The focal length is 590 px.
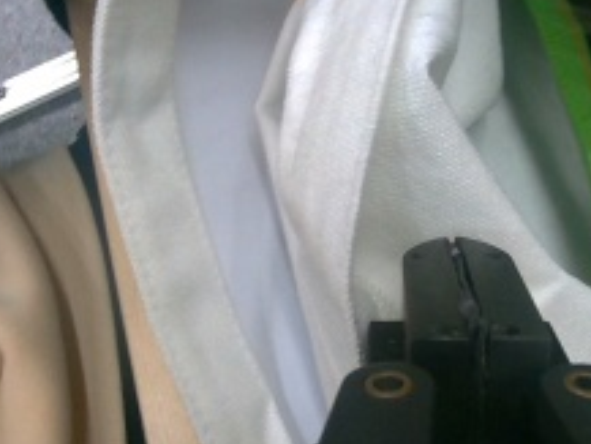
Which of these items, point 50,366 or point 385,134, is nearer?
point 385,134

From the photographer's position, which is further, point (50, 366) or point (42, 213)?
point (42, 213)

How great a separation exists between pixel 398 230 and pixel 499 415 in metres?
0.055

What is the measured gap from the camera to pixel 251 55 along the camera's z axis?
22.1 centimetres

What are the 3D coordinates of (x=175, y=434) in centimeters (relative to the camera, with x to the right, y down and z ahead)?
(-3.4, 6.2, 17.9)

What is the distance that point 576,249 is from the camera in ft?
0.467

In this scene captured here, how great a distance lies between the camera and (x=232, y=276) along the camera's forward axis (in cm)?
18.4

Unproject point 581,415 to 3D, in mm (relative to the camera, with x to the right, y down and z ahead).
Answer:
(32, 21, 60)

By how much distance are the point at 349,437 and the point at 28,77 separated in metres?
1.353

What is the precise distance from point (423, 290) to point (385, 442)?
1.31 inches

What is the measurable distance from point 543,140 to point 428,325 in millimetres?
104

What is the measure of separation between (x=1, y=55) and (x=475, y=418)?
1474mm

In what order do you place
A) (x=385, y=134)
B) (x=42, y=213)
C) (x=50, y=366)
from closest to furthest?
(x=385, y=134), (x=50, y=366), (x=42, y=213)

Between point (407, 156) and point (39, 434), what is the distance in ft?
0.655

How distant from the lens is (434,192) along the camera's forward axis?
0.118 m

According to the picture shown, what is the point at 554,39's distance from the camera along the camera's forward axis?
6.33 inches

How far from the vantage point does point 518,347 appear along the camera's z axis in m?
0.073

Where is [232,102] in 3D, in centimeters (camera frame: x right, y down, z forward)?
(-2.0, -4.1, 21.4)

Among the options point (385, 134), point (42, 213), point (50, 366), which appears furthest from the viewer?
point (42, 213)

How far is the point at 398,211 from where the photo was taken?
0.122 meters

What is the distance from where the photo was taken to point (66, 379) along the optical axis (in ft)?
0.865

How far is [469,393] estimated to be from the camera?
0.250 feet
